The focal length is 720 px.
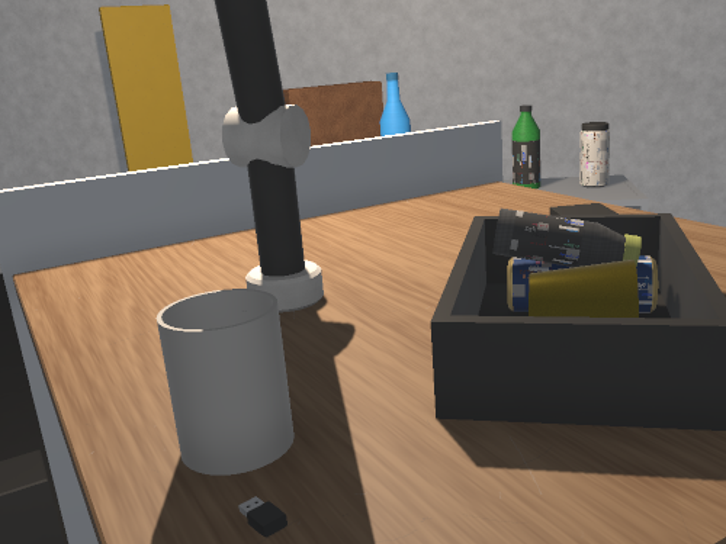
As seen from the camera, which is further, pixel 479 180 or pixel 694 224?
pixel 479 180

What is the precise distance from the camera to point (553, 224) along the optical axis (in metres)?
0.63

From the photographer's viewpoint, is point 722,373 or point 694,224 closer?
point 722,373

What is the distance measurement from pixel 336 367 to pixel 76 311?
35.3cm

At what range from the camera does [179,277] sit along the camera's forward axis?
89.8 centimetres

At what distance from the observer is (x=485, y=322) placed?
484 millimetres

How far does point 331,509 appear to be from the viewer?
0.43 m

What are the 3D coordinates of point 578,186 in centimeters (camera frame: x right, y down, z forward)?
(53.9, -21.4, 178.1)

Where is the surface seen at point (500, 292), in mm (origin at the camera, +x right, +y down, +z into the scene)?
(143, 21, 747)

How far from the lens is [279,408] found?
48.1 cm

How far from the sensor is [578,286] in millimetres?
563

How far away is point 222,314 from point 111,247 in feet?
1.86

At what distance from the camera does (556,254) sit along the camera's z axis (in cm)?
63.0

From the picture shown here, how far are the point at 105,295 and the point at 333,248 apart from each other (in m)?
0.29

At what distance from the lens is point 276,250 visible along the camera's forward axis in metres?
0.74

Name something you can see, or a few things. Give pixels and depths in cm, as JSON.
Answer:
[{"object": "USB stick", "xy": [263, 517], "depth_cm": 41.2}, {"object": "mug", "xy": [227, 380], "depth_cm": 45.2}, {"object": "bottle", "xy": [561, 240], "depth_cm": 62.5}]

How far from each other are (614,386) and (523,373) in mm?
61
